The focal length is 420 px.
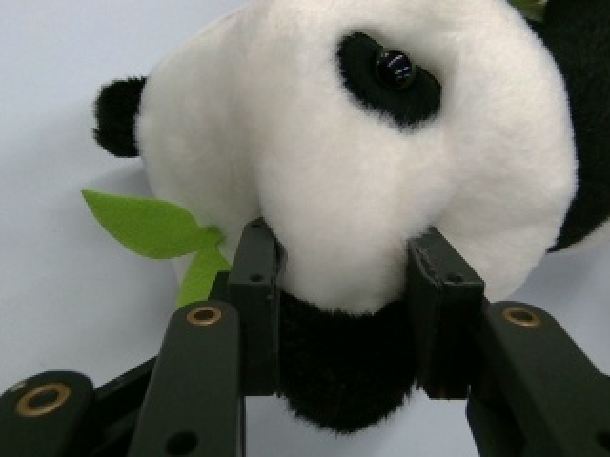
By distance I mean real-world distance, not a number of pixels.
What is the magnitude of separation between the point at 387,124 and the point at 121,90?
0.089m

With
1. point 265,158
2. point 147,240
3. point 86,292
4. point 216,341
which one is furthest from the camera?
point 86,292

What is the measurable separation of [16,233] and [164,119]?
0.280 feet

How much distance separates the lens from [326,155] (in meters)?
0.080

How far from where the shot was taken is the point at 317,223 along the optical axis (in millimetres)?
82

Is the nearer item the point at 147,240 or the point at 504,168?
the point at 504,168

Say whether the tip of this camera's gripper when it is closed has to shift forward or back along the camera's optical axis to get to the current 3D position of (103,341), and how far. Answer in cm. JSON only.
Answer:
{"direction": "forward", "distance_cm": 2.6}

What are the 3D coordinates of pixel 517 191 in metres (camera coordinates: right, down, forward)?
(0.045, -0.008, 0.088)

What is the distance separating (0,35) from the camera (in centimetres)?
18.2

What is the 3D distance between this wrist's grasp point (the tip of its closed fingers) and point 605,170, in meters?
0.083

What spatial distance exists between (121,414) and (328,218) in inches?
1.91

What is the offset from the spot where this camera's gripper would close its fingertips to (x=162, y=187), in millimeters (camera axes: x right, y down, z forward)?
(-48, -19, 2)

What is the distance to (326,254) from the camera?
84 mm

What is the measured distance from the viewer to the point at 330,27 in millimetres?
80

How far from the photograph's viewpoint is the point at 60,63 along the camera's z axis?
18.6cm

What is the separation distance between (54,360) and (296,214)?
0.104 meters

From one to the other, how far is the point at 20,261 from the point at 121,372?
5.3 centimetres

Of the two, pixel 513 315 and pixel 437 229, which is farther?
pixel 437 229

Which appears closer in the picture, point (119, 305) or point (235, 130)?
point (235, 130)

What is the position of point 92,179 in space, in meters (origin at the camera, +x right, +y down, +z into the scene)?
(-0.086, -0.020, 0.165)

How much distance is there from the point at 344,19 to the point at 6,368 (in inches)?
5.45

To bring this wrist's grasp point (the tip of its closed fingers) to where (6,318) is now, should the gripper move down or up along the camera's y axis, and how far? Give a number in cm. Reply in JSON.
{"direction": "down", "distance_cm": 2.2}

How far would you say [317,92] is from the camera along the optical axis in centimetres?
8.8

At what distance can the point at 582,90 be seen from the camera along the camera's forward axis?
117mm

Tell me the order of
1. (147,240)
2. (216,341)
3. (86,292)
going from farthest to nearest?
(86,292) > (147,240) > (216,341)

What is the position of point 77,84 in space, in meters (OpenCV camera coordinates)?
(-0.103, -0.065, 0.184)

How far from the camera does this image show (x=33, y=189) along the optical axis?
15.5cm
